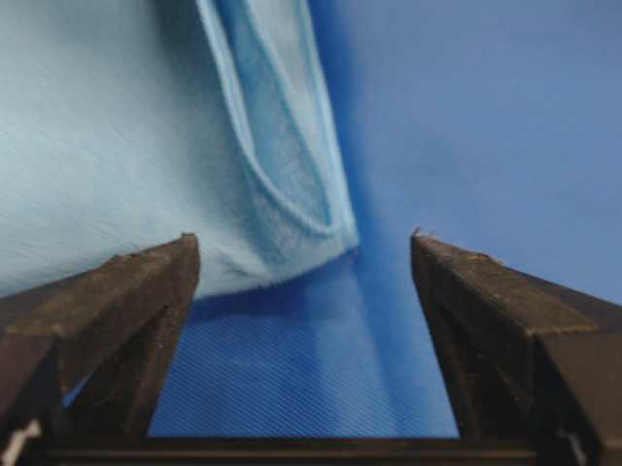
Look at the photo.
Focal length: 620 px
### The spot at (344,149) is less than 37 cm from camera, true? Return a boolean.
true

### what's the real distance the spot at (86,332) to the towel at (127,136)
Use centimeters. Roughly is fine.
about 14 cm

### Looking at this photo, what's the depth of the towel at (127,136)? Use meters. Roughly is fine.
about 0.23 m

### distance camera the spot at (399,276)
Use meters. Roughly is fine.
about 0.21 m

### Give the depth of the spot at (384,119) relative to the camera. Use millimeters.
about 228 mm

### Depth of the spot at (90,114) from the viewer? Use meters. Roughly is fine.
about 0.23 m

